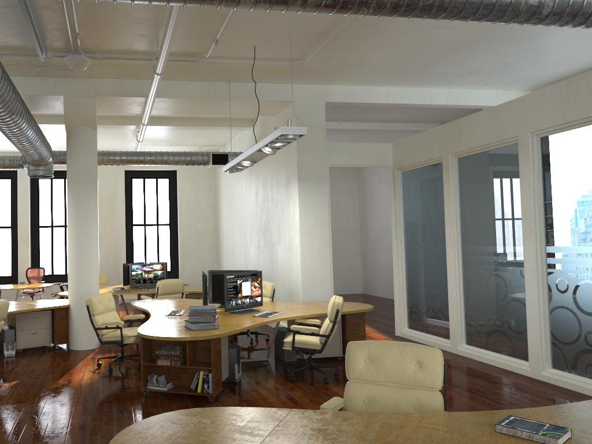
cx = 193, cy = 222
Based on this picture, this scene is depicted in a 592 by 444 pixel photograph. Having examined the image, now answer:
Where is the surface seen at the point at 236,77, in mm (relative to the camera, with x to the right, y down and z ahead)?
(704, -2394, 8476)

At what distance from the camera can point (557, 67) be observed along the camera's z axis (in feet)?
27.5

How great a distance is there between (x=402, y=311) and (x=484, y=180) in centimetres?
289

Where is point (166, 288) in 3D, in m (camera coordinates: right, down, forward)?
(-0.53, 1.29, 9.89)

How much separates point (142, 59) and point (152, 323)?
3.80 metres

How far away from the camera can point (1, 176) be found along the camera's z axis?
14.9 metres

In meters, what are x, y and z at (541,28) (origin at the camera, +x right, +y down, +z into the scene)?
(4.59, -2.55, 6.77)

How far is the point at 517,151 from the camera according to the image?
6.45m

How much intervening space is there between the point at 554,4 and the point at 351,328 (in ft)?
14.9

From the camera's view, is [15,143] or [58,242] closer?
[15,143]

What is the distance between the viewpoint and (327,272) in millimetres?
8856

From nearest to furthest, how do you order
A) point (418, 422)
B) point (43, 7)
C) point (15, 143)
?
point (418, 422) < point (43, 7) < point (15, 143)

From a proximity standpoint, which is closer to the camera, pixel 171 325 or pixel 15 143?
pixel 171 325

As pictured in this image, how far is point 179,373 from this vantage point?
584 cm

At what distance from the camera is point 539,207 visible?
6.09 m

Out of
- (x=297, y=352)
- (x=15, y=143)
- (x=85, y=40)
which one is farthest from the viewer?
(x=15, y=143)

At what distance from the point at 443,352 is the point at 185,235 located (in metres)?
8.92

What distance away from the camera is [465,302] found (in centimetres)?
743

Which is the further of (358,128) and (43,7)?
(358,128)

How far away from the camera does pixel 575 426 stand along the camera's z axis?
101 inches

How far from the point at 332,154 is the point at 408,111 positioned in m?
3.21

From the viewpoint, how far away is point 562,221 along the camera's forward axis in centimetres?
582

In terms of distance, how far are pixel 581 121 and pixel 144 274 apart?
26.6ft
